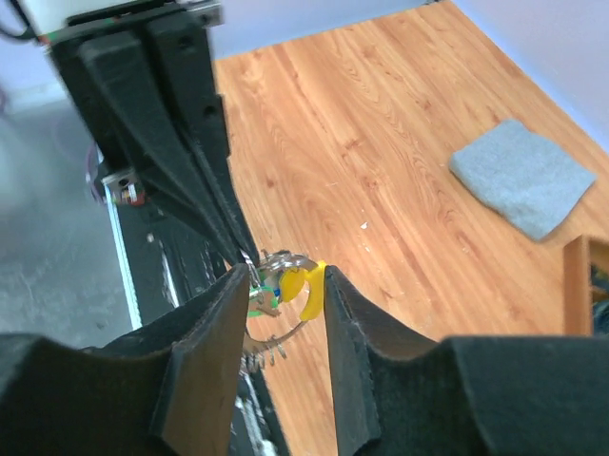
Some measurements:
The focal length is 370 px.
<question>For this image, determine the depth of pixel <349, 215>. Give it in centimeters. Answer in JSON.</question>
<answer>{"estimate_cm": 60.5}</answer>
<question>Which is closest to the camera between pixel <540, 34> and pixel <145, 338>? Answer in JSON.</question>
<answer>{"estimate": "pixel <145, 338>"}</answer>
<question>Depth of pixel <207, 363> from the viewer? Give it in centimeters. Answer in JSON.</question>
<answer>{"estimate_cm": 8.3}</answer>
<question>How far off is pixel <461, 210> from whoever took this picture? Give it in centimeters. Answer in JSON.</question>
<answer>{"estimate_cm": 60.9}</answer>
<question>What's the range from the camera to pixel <336, 34>? Give it in centimeters. Answer in JSON.</question>
<answer>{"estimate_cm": 82.6}</answer>
<question>What's the camera depth reading for pixel <191, 247>? Give it in centimeters. Answer in JSON.</question>
<answer>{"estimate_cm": 57.7}</answer>
<question>How far is pixel <461, 210> located from pixel <349, 215>? Give it in centimeters. Answer in JSON.</question>
<answer>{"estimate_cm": 18.7}</answer>
